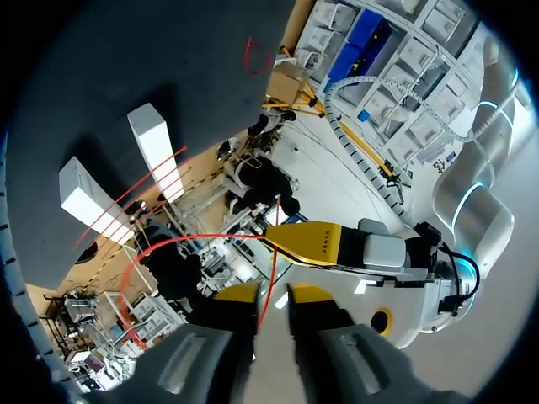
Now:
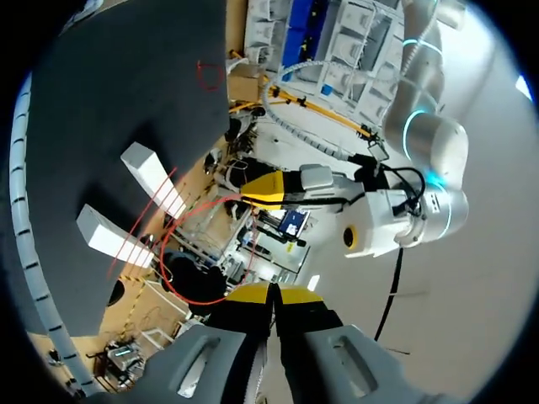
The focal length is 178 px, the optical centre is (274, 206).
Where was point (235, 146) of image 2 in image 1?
[255, 141]
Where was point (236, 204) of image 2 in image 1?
[237, 198]
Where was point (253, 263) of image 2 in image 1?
[235, 260]
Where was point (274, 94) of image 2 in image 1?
[310, 104]
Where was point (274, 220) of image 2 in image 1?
[269, 227]
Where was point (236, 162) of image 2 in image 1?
[250, 158]
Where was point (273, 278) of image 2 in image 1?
[249, 280]
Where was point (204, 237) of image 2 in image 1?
[195, 222]
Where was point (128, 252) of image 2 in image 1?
[105, 225]
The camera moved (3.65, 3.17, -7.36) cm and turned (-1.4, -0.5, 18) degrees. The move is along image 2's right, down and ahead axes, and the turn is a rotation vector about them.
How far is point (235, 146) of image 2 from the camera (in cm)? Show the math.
In image 1: (255, 141)
Lens distortion: small
Without the rotation = (255, 141) rotated by (1.4, 0.5, -18) degrees = (236, 145)
Disparity in x = 236 − 235 = 1 px, too small to triangulate
Depth by eye ≈ 251.2 cm
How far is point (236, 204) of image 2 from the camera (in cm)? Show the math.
In image 1: (237, 198)
Lens distortion: small
Without the rotation = (237, 198) rotated by (1.4, 0.5, -18) degrees = (237, 205)
Disparity in x = 237 − 236 = 1 px, too small to triangulate
Depth by eye ≈ 325.3 cm
